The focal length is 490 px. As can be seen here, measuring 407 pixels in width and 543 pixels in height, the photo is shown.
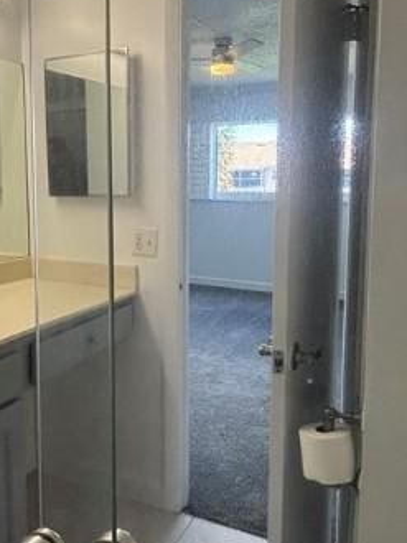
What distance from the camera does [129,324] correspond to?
74.0 inches

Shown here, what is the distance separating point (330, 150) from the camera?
1.41m

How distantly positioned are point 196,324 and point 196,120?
111 centimetres

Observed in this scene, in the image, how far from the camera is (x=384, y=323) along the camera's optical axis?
101 centimetres

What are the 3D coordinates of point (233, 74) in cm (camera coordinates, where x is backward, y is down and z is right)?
(-193, -79, 11)

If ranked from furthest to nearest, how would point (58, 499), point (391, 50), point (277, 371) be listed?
point (277, 371) → point (391, 50) → point (58, 499)

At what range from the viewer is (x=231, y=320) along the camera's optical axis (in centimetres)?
320

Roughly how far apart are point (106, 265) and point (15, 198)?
140 centimetres

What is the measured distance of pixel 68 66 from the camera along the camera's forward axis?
31.0 inches

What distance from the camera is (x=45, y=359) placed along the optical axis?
677mm

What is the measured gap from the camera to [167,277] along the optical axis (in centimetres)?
185

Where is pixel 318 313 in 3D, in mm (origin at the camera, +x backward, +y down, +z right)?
(-1464, 113, 325)

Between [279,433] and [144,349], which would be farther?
[144,349]

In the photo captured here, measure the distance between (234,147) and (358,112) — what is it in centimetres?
66

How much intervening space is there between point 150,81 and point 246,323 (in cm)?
185

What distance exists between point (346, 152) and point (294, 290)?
509 mm

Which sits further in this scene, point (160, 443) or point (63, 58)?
point (160, 443)

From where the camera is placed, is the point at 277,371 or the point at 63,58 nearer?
the point at 63,58

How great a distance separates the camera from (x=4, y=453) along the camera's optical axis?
4.69 feet

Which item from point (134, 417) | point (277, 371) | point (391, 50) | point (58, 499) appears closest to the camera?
point (58, 499)

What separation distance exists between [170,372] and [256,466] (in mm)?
685

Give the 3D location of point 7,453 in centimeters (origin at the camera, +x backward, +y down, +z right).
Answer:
(-144, 52, -58)

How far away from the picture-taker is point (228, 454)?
7.67 ft
